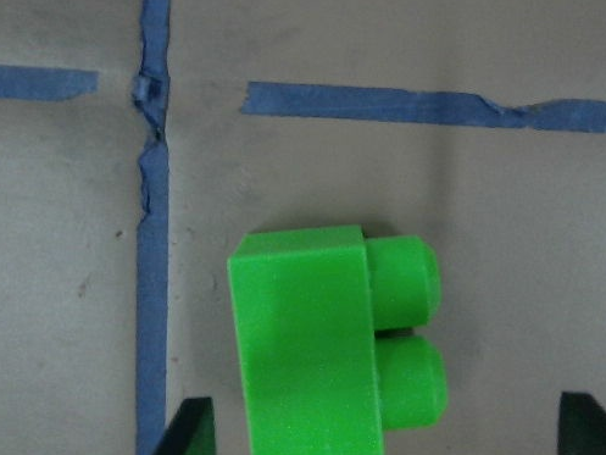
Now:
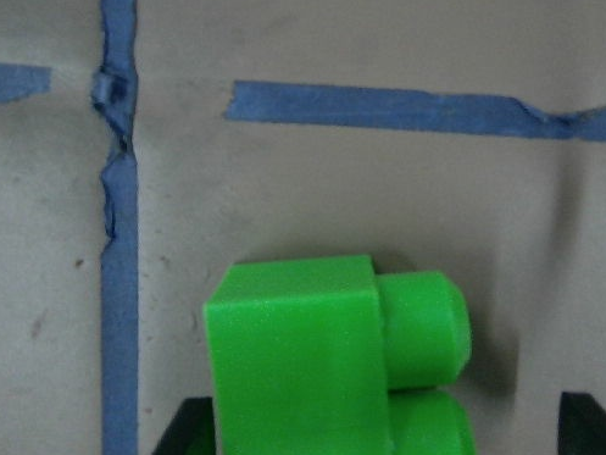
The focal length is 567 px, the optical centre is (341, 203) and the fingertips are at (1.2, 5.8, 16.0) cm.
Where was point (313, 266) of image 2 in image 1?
[314, 231]
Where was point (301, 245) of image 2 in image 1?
[304, 218]
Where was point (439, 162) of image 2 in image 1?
[416, 148]
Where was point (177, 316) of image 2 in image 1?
[200, 278]
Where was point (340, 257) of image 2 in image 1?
[336, 226]
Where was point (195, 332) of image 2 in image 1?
[215, 292]
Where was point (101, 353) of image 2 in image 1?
[137, 310]
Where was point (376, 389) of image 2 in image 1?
[364, 329]
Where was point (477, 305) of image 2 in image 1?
[448, 266]
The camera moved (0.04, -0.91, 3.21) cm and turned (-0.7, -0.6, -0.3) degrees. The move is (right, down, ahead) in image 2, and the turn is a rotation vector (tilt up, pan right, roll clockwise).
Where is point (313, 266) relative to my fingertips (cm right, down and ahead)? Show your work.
In image 1: (314, 231)
Lens distortion: small
With the camera's turn undone = (314, 231) rotated by (0.7, 0.6, 0.3) degrees = (320, 224)
Shift in y = 224 - 266 = -42 px
Pixels from centre = 224 - 203 = 21 px
Depth = (focal length * move down - pixels from centre * move ahead) / shift = (567 * (-0.91) - 21 * 3.21) / (-42) = (-515.97 - 67.41) / (-42) = -583.38 / (-42) = 13.9 cm
Right of the camera = (x - centre x) * depth / focal length = (313 - 341) * 13.9 / 567 = -0.7 cm
Down from the camera = (y - centre y) * depth / focal length = (266 - 203) * 13.9 / 567 = 1.5 cm
Offset = (right, down, depth) - fingertips = (-0.7, 1.5, 13.9) - (1.2, 5.8, 16.0) = (-1.9, -4.3, -2.1) cm
If I closed now, would that point be between the fingertips? no
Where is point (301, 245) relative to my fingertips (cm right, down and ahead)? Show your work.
In image 1: (304, 218)
Lens distortion: small
With the camera's turn undone = (304, 218) rotated by (0.7, 0.6, 0.3) degrees = (310, 211)
Shift in y = 211 - 245 = -34 px
Pixels from centre = 211 - 203 = 8 px
Depth = (focal length * move down - pixels from centre * move ahead) / shift = (567 * (-0.91) - 8 * 3.21) / (-34) = (-515.97 - 25.68) / (-34) = -541.65 / (-34) = 15.9 cm
Right of the camera = (x - centre x) * depth / focal length = (301 - 341) * 15.9 / 567 = -1.1 cm
Down from the camera = (y - centre y) * depth / focal length = (245 - 203) * 15.9 / 567 = 1.2 cm
Offset = (right, down, depth) - fingertips = (-1.1, 1.2, 15.9) - (1.2, 5.8, 16.0) = (-2.3, -4.6, -0.1) cm
If I closed now, would that point be between the fingertips? no
